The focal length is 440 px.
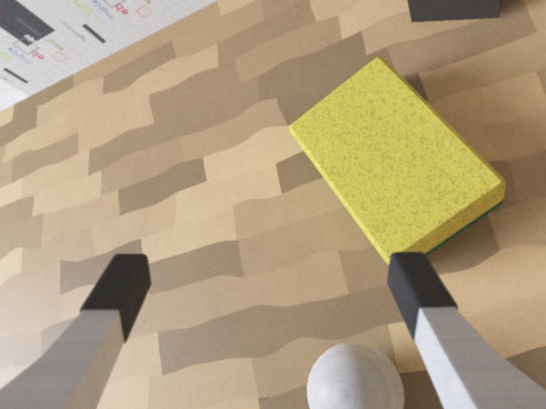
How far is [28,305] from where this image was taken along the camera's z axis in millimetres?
306

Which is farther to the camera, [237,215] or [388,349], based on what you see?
[237,215]

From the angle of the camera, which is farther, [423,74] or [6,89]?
[6,89]

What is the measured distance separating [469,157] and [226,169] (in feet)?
0.462

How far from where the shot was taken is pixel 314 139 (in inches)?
8.72

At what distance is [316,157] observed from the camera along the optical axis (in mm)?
218

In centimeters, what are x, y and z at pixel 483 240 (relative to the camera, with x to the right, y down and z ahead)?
(9.6, 1.6, 20.0)

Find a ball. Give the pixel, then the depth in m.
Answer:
(355,394), 0.166 m

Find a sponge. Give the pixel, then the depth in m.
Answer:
[396, 162], 0.200 m

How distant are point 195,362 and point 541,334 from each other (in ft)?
0.552

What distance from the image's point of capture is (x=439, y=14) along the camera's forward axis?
23.8cm

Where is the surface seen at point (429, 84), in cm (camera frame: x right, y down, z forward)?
(8.3, -6.4, 23.4)

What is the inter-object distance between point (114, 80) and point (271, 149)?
159 millimetres

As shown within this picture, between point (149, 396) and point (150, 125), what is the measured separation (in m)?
0.177

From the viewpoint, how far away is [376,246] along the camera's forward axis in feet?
0.634

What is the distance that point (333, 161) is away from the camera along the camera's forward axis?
0.213 meters

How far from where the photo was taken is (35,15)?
696 mm

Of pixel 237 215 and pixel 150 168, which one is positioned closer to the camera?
pixel 237 215

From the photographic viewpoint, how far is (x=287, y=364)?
0.720 feet
